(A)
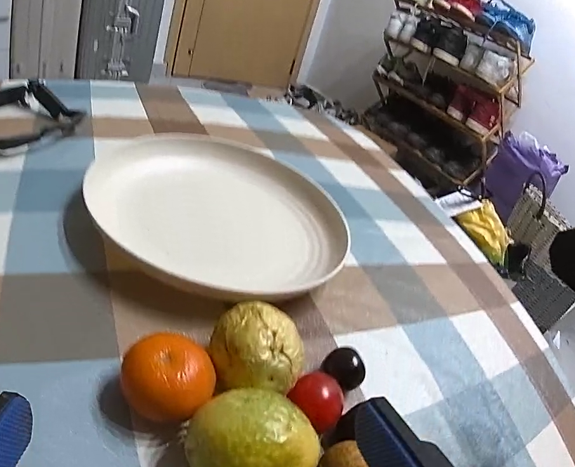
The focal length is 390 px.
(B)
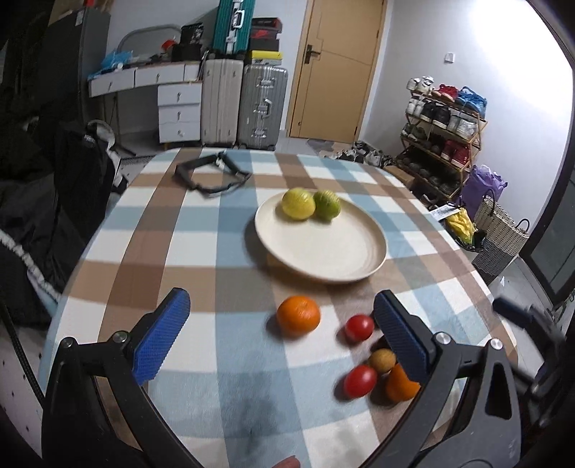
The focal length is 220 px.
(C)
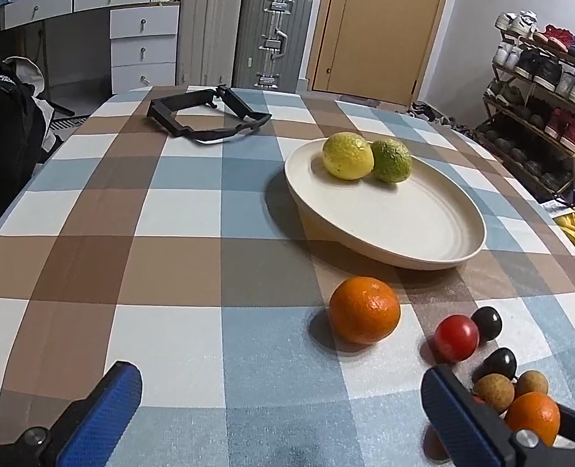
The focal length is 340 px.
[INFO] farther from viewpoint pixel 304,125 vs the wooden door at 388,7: the wooden door at 388,7
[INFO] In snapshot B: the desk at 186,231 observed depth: 0.30 metres
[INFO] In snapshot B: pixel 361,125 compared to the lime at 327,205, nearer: the lime at 327,205
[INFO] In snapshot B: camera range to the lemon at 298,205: 0.33 metres
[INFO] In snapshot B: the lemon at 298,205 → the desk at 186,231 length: 0.17 metres
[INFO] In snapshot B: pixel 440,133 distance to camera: 1.36 metres
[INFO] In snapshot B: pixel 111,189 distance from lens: 0.67 metres
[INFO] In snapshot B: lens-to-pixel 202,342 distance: 0.18 metres
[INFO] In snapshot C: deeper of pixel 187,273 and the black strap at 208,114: the black strap at 208,114
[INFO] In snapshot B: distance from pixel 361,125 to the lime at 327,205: 2.59 metres
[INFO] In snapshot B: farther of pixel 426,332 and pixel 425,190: pixel 425,190
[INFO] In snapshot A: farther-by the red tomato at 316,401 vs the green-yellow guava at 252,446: 0.05 metres
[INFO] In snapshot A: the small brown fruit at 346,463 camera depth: 0.15 metres
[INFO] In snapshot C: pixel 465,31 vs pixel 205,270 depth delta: 1.70 metres
